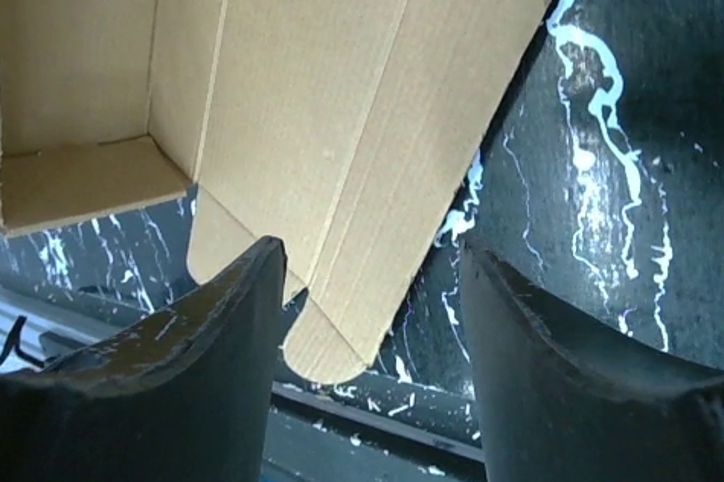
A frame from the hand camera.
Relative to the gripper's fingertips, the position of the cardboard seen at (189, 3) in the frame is higher.
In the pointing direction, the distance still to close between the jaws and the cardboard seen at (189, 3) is 0.169 m.
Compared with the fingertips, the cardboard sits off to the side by 0.090 m to the left.
